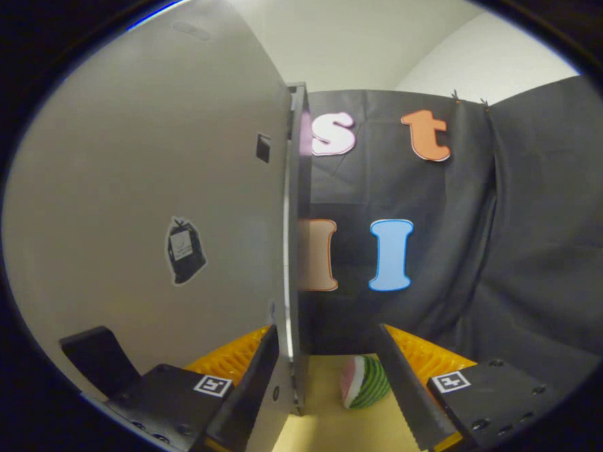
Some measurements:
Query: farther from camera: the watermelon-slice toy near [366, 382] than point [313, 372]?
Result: Nope.
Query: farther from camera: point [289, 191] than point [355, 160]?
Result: Nope.
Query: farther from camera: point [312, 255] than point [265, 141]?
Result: Yep.
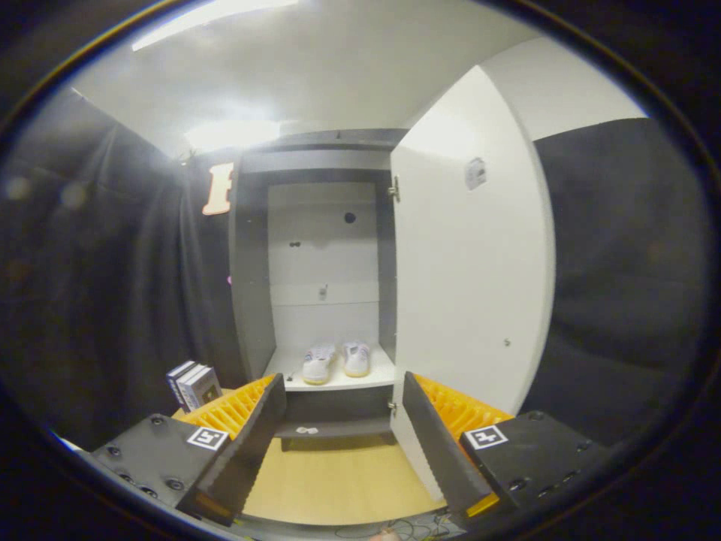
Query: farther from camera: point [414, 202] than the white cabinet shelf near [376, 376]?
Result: Nope.
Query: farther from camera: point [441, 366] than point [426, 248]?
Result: Nope.
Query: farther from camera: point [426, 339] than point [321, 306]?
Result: Nope.
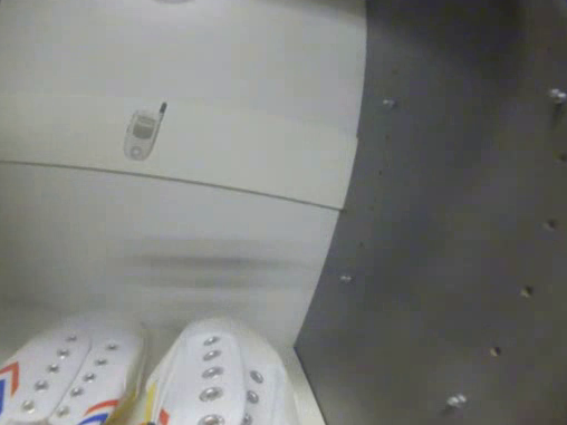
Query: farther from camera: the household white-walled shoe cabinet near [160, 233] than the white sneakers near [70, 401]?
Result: Yep.
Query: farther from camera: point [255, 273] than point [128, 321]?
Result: Yep.
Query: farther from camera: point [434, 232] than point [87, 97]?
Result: Nope.
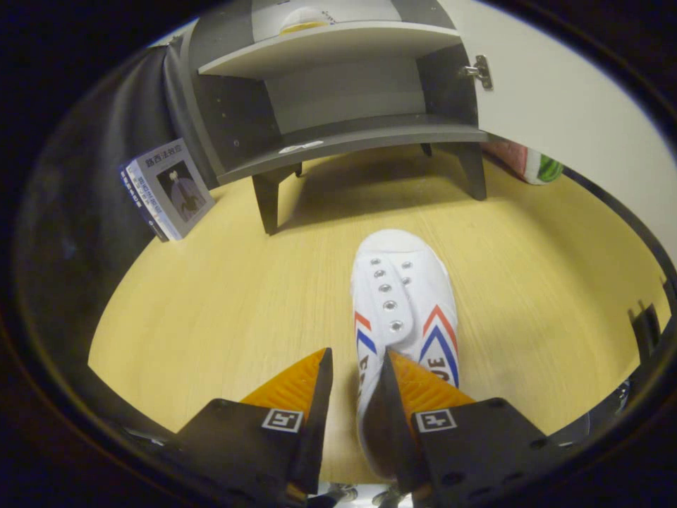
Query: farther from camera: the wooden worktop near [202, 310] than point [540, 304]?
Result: Yep.
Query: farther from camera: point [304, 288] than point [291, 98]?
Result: Nope.
